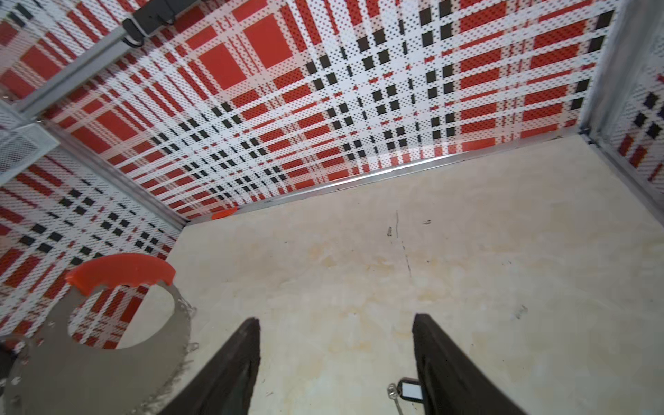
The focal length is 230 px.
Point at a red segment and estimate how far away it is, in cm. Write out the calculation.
Location: (264, 33)
Opposite edges: (254, 49), (282, 34)
Apparent size = √((282 - 254)² + (49 - 34)²) = 32 px
Actual size ≈ 6.3 cm
Depth = focal length × actual size / apparent size = 230 × 6.3 / 32 = 45.3 cm
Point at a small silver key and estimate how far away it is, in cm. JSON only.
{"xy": [393, 394], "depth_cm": 32.7}
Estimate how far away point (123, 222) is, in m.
0.730
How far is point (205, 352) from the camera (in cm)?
49.2
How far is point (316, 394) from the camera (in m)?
0.365
